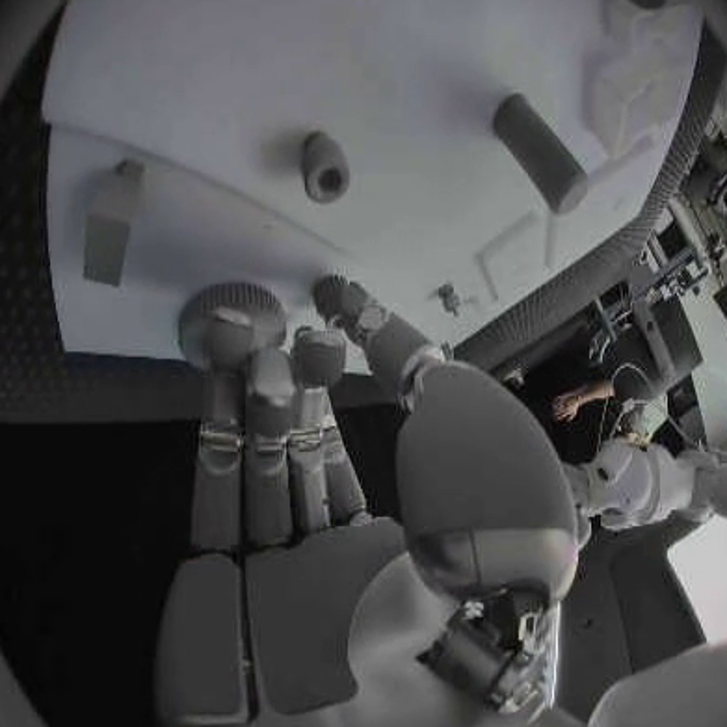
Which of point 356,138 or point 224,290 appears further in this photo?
point 224,290

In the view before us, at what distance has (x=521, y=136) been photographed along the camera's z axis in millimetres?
62

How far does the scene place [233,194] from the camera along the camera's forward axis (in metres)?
0.076

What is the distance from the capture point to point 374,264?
137 millimetres

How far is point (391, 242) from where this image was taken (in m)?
0.122

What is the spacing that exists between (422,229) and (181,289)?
122mm

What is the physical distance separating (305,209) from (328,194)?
2.4cm

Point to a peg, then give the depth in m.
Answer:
(326, 168), 0.057 m

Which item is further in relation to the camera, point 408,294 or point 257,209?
point 408,294

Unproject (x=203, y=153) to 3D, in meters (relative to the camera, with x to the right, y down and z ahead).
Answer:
(-0.044, -0.047, 0.053)

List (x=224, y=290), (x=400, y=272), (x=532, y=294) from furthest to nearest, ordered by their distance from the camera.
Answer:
(x=532, y=294), (x=400, y=272), (x=224, y=290)

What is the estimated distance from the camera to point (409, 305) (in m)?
0.197

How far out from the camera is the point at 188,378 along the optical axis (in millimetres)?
166

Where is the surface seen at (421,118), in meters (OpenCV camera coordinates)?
(0.018, -0.065, 0.067)

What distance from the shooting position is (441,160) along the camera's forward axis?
8.5cm

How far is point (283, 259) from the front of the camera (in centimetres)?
11.4

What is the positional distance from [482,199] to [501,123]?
0.048 meters

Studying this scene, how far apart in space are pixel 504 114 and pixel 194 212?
0.376 feet
